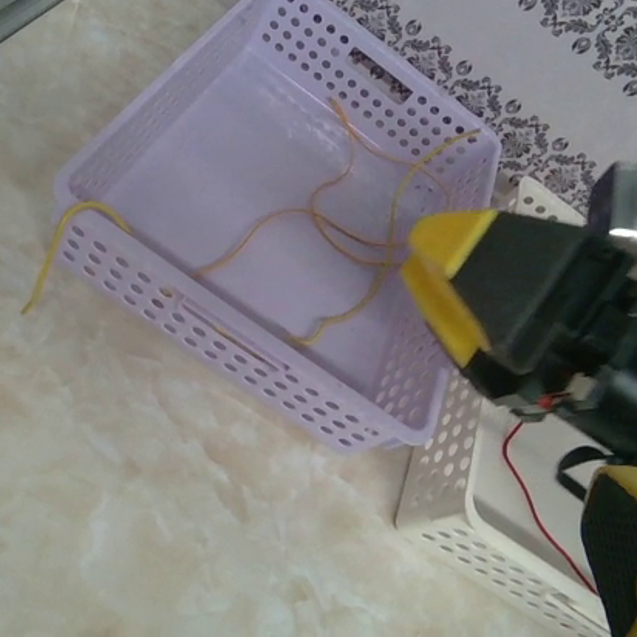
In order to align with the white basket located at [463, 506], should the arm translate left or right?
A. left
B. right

B

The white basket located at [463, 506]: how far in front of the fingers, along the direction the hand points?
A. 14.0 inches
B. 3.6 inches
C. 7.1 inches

C

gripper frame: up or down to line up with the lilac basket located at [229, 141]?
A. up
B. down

B

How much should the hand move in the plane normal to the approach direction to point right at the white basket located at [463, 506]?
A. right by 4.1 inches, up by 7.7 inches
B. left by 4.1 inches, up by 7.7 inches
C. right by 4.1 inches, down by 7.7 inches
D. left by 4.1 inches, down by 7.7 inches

C

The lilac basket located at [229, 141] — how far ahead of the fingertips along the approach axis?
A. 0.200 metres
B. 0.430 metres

B

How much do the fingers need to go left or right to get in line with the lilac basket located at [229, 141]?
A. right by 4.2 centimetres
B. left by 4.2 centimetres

B

